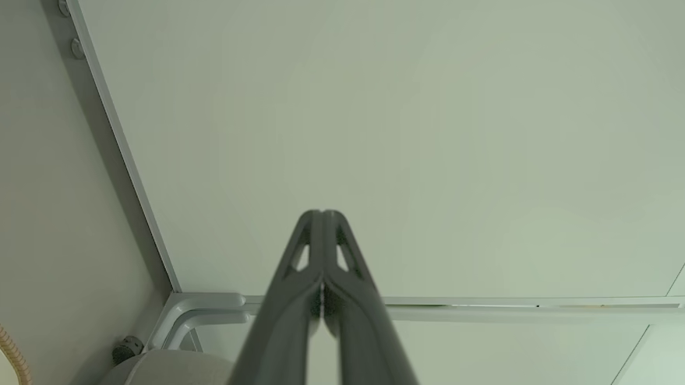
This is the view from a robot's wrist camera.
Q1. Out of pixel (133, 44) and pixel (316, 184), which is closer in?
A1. Pixel (133, 44)

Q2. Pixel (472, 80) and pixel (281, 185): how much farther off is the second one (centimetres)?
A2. 12.0 cm

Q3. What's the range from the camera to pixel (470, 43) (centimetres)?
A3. 59.1 cm

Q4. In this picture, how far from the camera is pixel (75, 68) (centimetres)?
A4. 66.4 cm

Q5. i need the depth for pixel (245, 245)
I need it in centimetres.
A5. 82.8 cm

